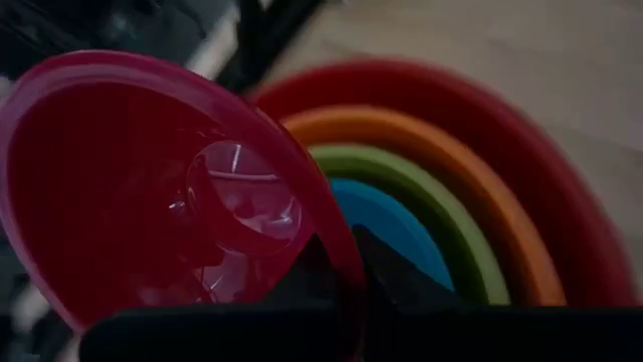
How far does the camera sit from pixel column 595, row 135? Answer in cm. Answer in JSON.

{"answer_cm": 20.5}

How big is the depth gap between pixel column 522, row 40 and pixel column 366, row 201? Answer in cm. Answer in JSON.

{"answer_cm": 7.8}

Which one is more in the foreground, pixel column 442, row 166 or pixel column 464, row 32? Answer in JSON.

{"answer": "pixel column 442, row 166"}

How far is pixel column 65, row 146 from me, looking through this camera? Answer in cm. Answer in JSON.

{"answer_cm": 11.9}

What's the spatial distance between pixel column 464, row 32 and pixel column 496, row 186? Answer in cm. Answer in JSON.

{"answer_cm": 20.2}

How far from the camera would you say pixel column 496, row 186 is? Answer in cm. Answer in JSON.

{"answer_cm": 14.1}

